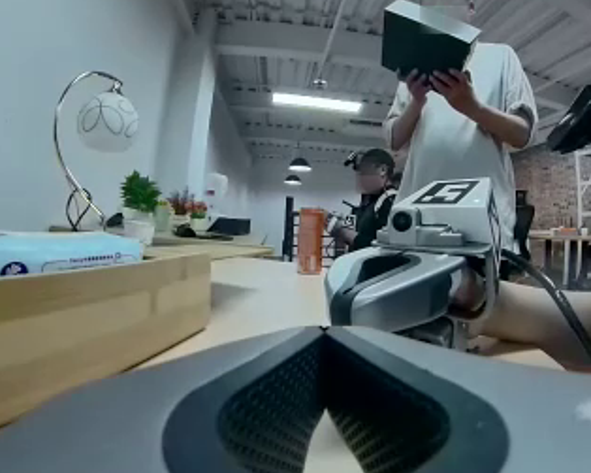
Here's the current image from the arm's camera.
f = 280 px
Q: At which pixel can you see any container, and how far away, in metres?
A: (66,321), 0.16 metres
